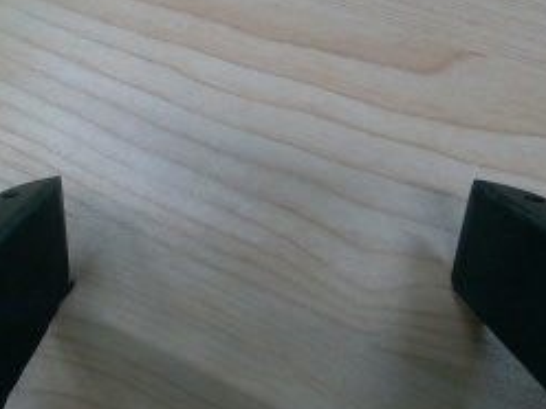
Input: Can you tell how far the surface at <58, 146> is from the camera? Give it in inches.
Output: roughly 4.3in
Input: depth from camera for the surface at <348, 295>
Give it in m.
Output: roughly 0.103m
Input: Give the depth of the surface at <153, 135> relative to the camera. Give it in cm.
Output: roughly 11.4cm
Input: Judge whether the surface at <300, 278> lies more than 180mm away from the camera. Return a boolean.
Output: false
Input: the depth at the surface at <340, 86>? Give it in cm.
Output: roughly 12.6cm
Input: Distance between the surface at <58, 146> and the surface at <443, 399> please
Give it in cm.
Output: roughly 9.9cm
